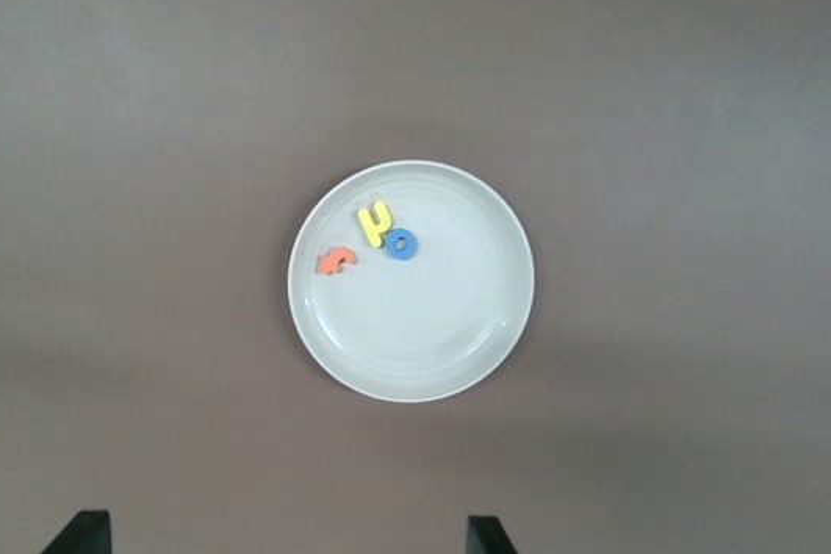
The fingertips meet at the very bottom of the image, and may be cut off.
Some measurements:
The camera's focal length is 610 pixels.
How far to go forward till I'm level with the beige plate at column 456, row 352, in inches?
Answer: Approximately 13.7 in.
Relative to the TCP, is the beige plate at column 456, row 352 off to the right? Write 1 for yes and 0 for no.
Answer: 1
